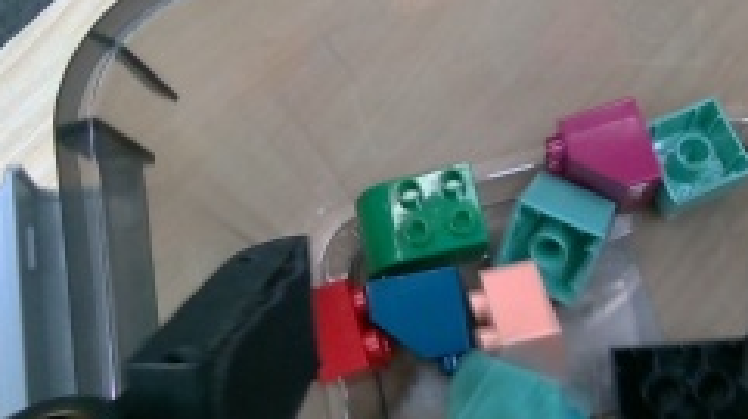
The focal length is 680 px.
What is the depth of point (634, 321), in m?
0.253
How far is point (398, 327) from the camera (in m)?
0.227
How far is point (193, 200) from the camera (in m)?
0.184
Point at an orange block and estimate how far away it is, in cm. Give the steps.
Location: (516, 333)
Edge pixels: (477, 333), (553, 316)
Span in pixels = sqrt((553 - 477)^2 + (333 - 316)^2) = 78 px
True span: about 2.6 cm
Depth = focal length * true span / span in pixels = 680 * 2.6 / 78 = 22.7 cm
